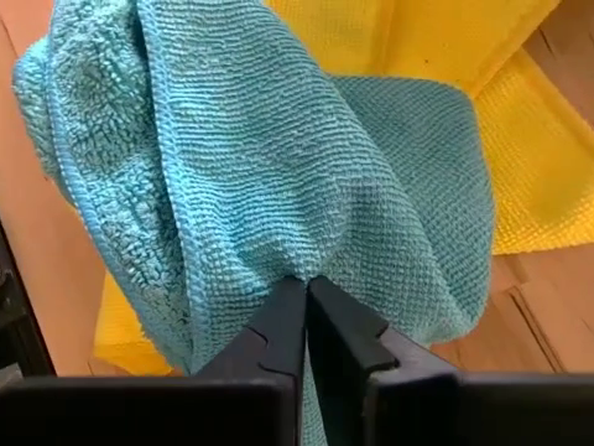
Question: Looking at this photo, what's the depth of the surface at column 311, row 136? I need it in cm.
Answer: It's about 11.1 cm away.

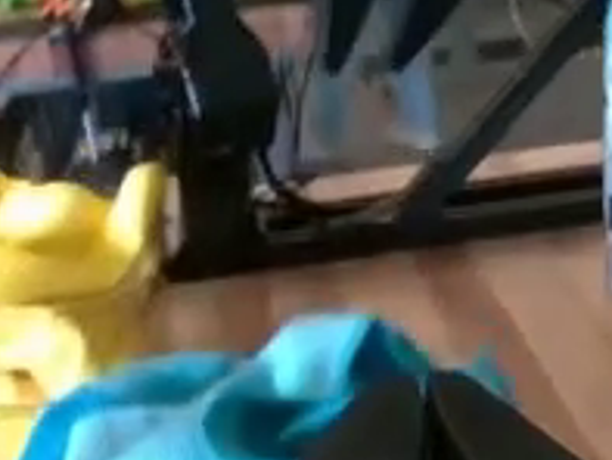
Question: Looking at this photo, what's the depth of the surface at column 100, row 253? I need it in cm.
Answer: It's about 54.0 cm away.

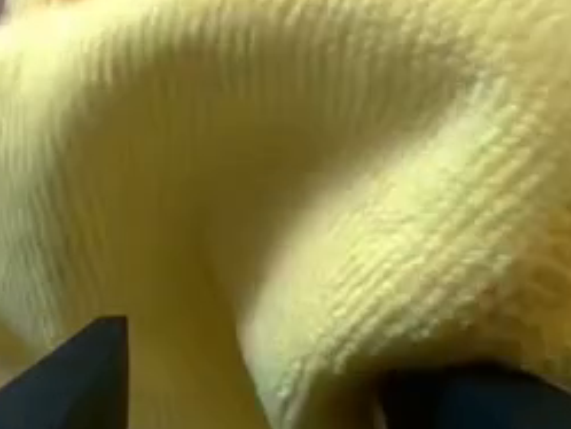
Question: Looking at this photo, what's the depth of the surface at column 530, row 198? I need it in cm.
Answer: It's about 8.2 cm away.

